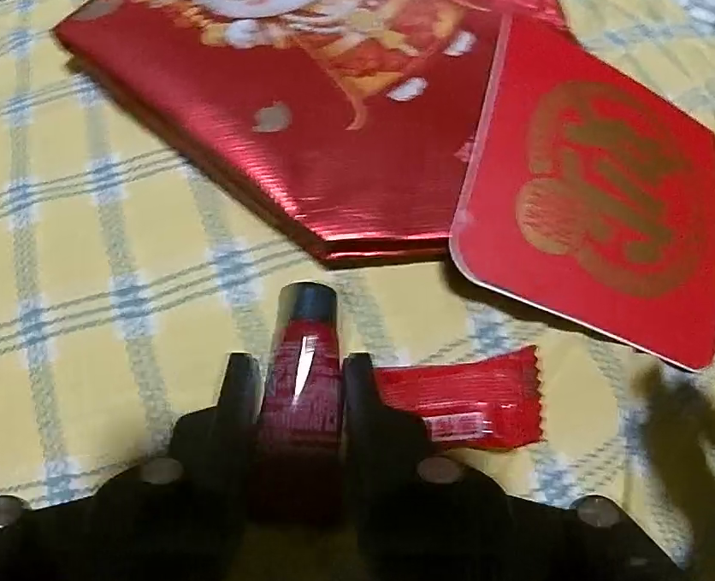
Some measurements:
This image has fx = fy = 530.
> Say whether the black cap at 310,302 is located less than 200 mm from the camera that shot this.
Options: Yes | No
Yes
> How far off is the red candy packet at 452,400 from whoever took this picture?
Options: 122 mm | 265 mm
122 mm
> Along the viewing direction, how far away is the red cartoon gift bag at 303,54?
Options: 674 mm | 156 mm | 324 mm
156 mm
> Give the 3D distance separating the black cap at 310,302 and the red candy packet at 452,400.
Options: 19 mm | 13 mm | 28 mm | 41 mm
41 mm
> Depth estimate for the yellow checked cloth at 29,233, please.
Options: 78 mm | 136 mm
136 mm
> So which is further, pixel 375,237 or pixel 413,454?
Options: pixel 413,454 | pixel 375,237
pixel 375,237
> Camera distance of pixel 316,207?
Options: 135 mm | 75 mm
135 mm
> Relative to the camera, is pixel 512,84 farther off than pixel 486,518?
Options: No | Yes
Yes
